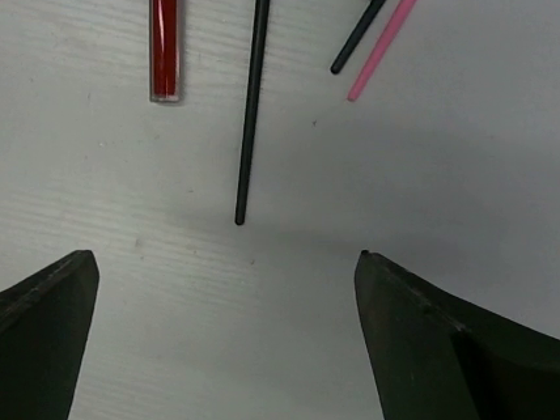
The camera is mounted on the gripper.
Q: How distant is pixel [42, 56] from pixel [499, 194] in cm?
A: 21.0
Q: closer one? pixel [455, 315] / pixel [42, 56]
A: pixel [455, 315]
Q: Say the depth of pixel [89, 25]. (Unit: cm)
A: 21.6
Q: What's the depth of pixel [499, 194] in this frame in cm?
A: 23.4
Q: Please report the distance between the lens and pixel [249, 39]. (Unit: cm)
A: 21.9
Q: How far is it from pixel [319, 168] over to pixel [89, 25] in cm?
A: 11.9
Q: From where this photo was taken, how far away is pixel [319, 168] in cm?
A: 23.0
